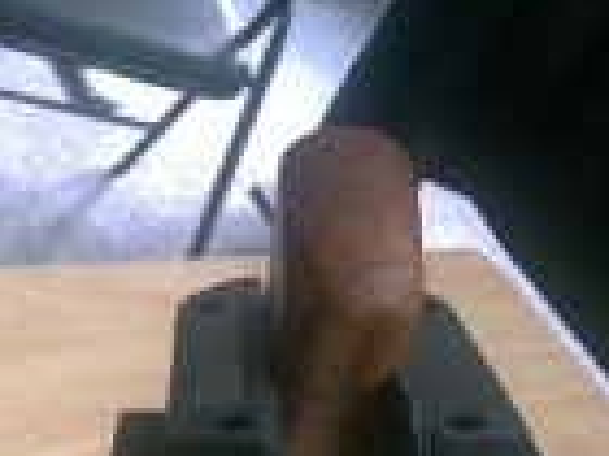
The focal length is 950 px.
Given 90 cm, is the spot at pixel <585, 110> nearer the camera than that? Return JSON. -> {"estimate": false}
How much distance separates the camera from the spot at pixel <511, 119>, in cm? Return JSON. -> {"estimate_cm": 172}
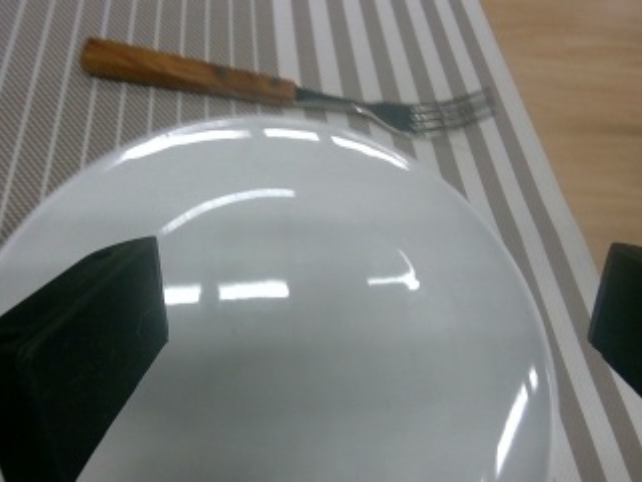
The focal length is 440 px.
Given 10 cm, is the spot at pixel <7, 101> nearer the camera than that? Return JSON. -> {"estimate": false}
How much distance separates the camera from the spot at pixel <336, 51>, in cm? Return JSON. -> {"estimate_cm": 25}
